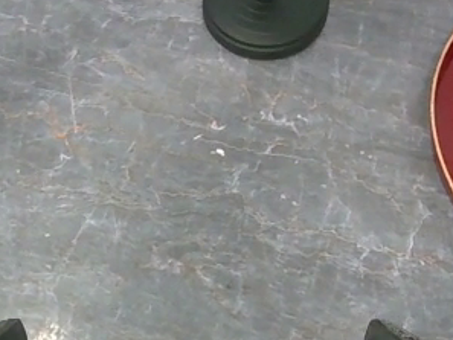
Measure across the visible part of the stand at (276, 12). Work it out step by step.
Actual size ≈ 10.8 cm
Edge pixels: (204, 5), (327, 17)
Size in the image = √((327 - 204)² + (17 - 5)²) = 124 px
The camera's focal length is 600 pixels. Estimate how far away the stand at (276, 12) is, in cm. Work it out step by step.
Depth = focal length · actual size / size in the image = 600 · 10.8 / 124 = 52.3 cm
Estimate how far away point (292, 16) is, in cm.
51.6
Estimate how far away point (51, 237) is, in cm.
47.4
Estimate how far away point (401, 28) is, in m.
0.529
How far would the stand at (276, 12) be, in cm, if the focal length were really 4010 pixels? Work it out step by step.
Depth = focal length · actual size / size in the image = 4010 · 10.8 / 124 = 349.3 cm
